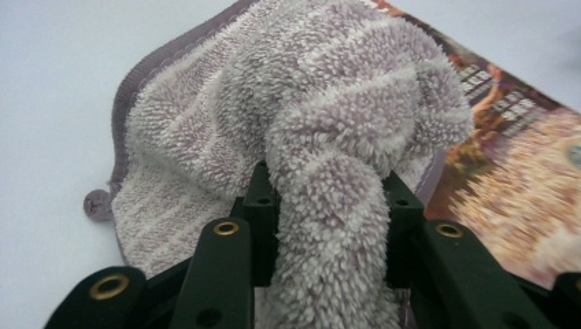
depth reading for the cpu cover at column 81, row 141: Not in frame.
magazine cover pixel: column 521, row 178
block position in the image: Not in view.
